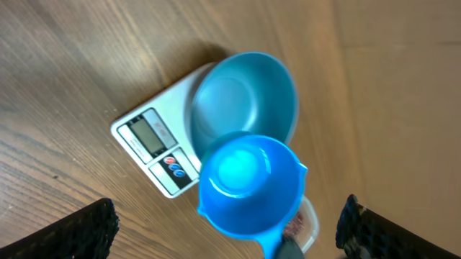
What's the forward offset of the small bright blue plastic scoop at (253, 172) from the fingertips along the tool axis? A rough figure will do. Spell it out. Four inches.
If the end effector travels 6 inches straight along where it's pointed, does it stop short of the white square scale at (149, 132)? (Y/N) Y.
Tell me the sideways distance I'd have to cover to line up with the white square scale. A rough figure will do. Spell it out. Four inches to the left.
